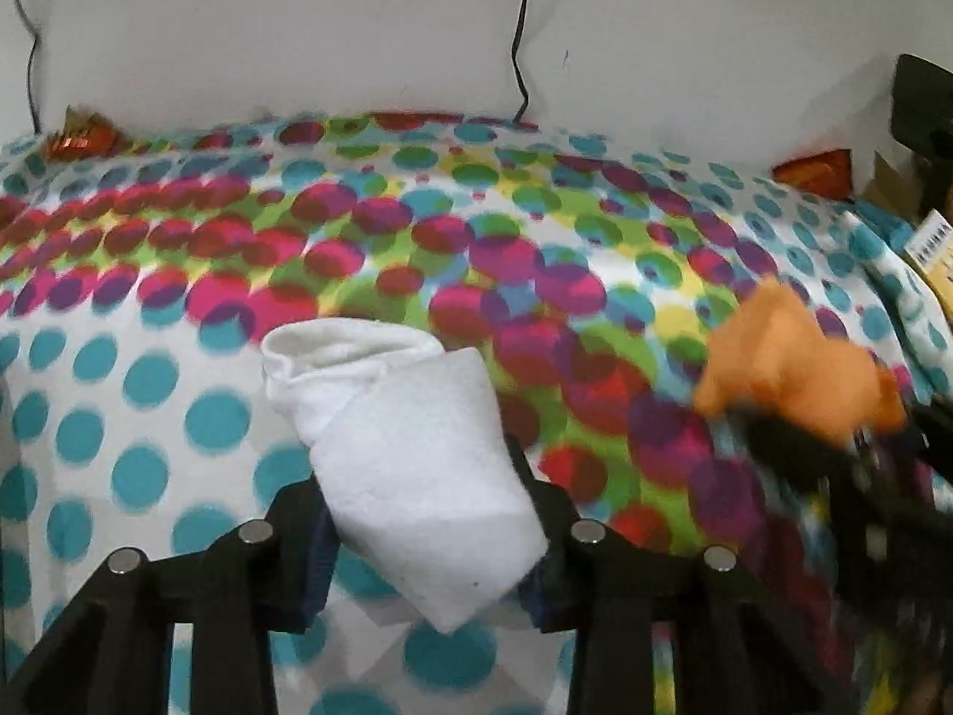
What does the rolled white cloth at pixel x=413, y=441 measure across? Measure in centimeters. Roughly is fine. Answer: 4
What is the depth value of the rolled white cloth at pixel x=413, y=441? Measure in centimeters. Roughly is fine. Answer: 9
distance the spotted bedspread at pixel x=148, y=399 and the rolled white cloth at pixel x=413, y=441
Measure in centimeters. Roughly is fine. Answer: 11
